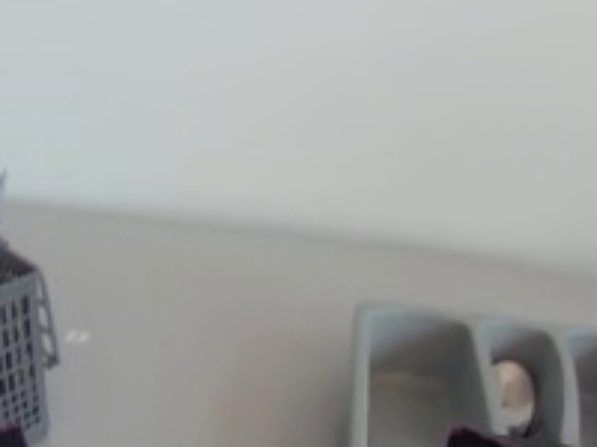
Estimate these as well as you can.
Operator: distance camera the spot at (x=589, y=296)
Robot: Roughly 26.8 inches.
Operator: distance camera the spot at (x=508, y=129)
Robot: Roughly 27.9 inches.
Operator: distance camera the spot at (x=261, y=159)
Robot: Roughly 29.4 inches.
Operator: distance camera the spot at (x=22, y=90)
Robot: Roughly 29.2 inches.
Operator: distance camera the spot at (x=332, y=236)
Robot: Roughly 30.2 inches.
